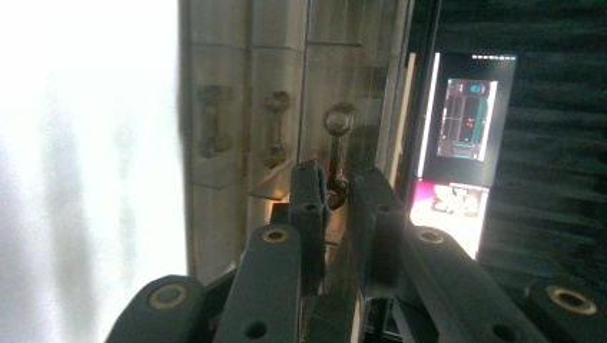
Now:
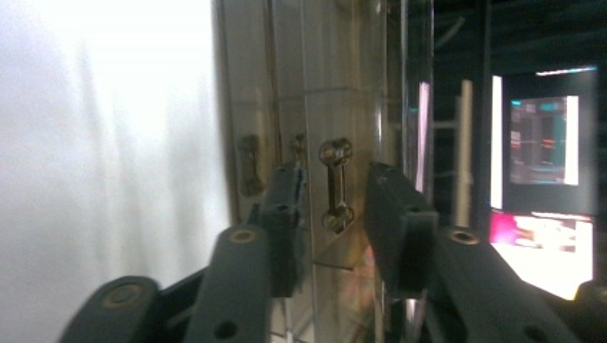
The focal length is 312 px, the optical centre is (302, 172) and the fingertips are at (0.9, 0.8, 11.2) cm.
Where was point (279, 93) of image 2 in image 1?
[255, 37]
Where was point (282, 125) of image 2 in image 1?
[255, 77]
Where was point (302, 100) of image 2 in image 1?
[290, 53]
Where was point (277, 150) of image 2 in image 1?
[245, 105]
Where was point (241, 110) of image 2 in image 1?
[203, 53]
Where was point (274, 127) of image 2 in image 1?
[242, 78]
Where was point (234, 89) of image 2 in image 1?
[195, 24]
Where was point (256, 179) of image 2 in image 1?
[219, 138]
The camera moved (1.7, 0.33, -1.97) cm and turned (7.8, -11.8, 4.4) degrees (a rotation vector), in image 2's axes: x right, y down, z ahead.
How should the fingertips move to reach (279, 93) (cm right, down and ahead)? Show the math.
Match in image 1: (255, 37)
Lens distortion: small
With the camera's turn undone = (255, 37) rotated by (-7.8, 11.8, -4.4) degrees = (312, 88)
Shift in x = 312 − 279 = 33 px
Pixels from centre = 312 − 302 = 10 px
Depth = (focal length × move right − pixels from centre × move ahead) / shift = (312 × 1.7 − 10 × (-1.97)) / 33 = (530.4 − (-19.7)) / 33 = 550.1 / 33 = 16.7 cm
Right of the camera = (x − centre x) × depth / focal length = (279 − 302) × 16.7 / 312 = -1.2 cm
Down from the camera = (y − centre y) × depth / focal length = (93 − 172) × 16.7 / 312 = -4.2 cm
From the fingertips = (right, down, depth) − fingertips = (-1.2, -4.2, 16.7) − (0.9, 0.8, 11.2) = (-2.1, -5.0, 5.5) cm
Would the fingertips close on that exact spot? no
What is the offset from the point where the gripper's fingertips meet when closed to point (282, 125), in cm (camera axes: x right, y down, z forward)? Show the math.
Match in image 1: (255, 77)
Lens distortion: small
With the camera's turn undone = (255, 77) rotated by (-7.8, 11.8, -4.4) degrees = (315, 124)
Shift in x = 315 − 282 = 33 px
Pixels from centre = 315 − 302 = 13 px
Depth = (focal length × move right − pixels from centre × move ahead) / shift = (312 × 1.7 − 13 × (-1.97)) / 33 = (530.4 − (-25.61)) / 33 = 556.01 / 33 = 16.8 cm
Right of the camera = (x − centre x) × depth / focal length = (282 − 302) × 16.8 / 312 = -1.1 cm
Down from the camera = (y − centre y) × depth / focal length = (125 − 172) × 16.8 / 312 = -2.5 cm
From the fingertips = (right, down, depth) − fingertips = (-1.1, -2.5, 16.8) − (0.9, 0.8, 11.2) = (-2.0, -3.3, 5.6) cm
Would the fingertips close on that exact spot? no
